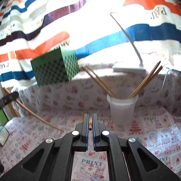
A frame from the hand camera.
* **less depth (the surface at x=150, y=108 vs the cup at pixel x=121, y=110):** the cup at pixel x=121, y=110
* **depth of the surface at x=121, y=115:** 235 millimetres
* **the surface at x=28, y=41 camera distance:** 327 millimetres
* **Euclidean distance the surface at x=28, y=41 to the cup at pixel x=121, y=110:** 562 millimetres
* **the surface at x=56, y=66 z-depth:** 288 millimetres
